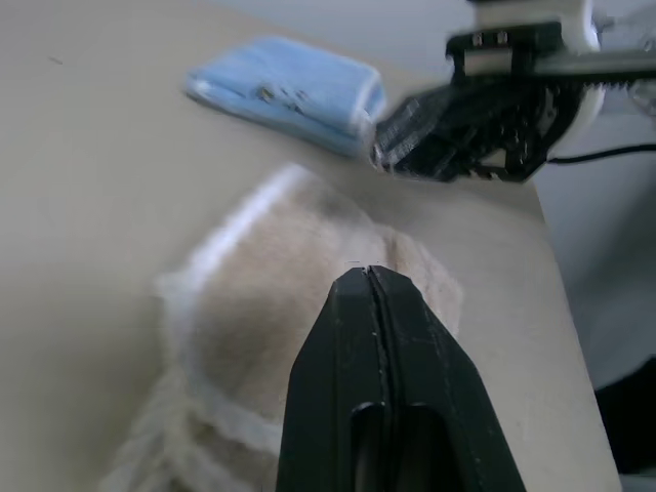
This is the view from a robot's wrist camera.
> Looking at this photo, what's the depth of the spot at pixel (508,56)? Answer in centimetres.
Looks like 15.1 centimetres.
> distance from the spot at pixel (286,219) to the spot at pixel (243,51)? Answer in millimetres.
Close to 217 millimetres.
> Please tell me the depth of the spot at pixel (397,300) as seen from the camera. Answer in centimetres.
Looks like 7.6 centimetres.
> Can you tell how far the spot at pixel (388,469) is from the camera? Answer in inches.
I'd say 2.4 inches.
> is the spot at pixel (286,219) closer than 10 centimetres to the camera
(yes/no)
No.
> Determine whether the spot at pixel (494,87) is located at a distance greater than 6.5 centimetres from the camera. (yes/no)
Yes.
